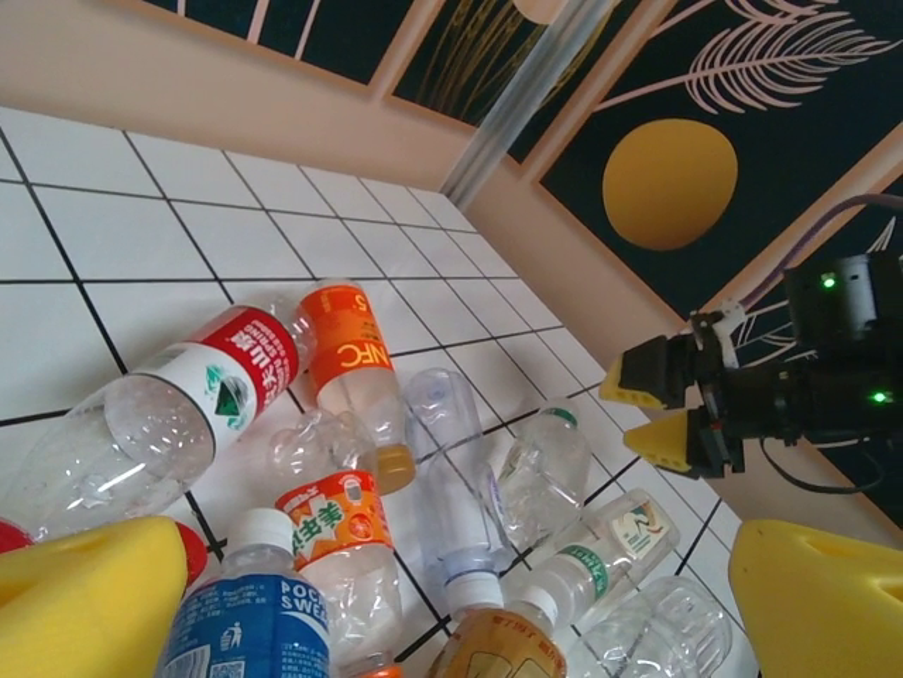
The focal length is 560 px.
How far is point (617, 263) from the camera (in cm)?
81.4
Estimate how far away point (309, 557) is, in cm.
27.2
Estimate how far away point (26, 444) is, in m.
0.27
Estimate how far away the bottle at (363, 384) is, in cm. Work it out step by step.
Physical size: about 5.5 cm
Edges: (317, 399), (394, 375)
Apparent size = sqrt((394 - 317)^2 + (399 - 375)^2) = 81 px
Depth = focal length * physical size / apparent size = 560 * 5.5 / 81 = 38.0 cm
